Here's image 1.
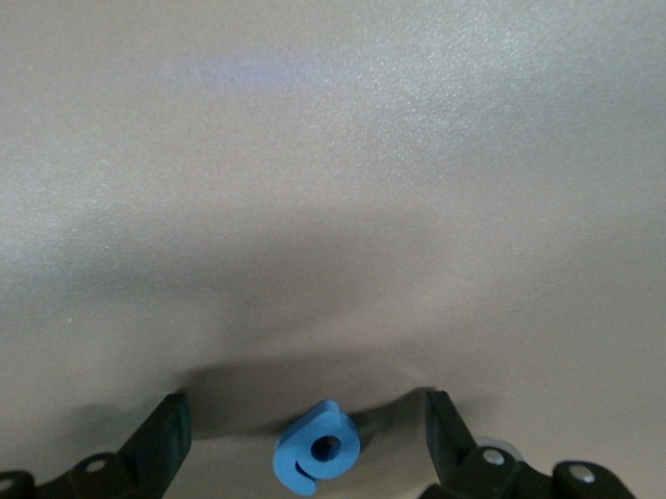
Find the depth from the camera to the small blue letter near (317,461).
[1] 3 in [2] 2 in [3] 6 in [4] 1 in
3
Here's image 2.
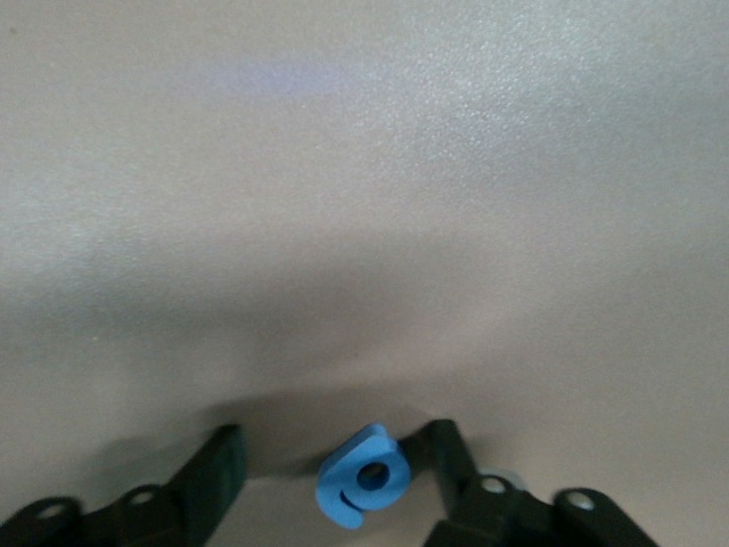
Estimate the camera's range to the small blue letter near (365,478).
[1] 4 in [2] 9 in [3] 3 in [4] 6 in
4
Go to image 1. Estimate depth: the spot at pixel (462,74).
5 in.
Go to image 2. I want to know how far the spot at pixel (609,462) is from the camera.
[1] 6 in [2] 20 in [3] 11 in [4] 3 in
1
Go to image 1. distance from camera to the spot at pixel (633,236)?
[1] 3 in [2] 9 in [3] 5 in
3
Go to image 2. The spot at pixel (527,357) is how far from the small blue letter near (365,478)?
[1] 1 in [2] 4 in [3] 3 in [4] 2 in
3
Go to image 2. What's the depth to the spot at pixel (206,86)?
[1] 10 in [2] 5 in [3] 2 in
2
